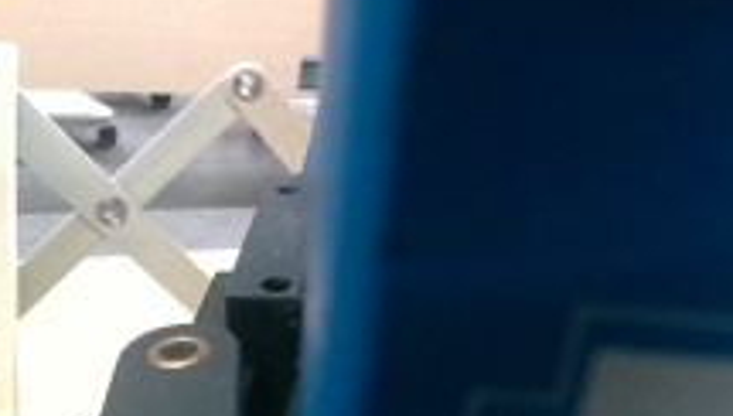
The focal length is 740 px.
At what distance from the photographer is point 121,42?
1.382 m

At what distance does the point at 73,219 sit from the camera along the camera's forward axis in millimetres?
233

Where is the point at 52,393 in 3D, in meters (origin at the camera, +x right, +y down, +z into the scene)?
(-0.126, 0.075, 0.301)

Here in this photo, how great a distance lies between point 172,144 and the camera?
0.234m

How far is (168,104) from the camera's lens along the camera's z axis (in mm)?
2194

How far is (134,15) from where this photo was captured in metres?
1.365

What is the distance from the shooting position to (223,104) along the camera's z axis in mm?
234

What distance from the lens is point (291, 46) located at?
1.519 metres

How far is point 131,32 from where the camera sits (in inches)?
54.31

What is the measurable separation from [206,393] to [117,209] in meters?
0.173

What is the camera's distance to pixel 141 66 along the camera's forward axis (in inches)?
55.87

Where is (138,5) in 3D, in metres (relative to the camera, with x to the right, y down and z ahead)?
(-0.420, -0.374, 1.357)

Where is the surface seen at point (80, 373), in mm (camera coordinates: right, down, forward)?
(-121, 69, 314)
